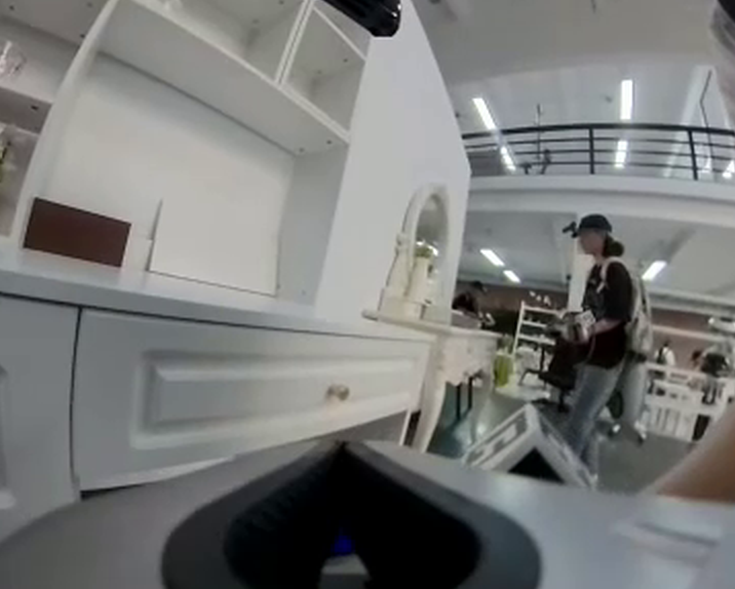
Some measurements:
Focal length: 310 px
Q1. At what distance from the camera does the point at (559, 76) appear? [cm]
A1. 410.5 cm

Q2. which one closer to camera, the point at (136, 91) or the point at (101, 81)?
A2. the point at (101, 81)

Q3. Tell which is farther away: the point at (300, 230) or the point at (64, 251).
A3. the point at (300, 230)

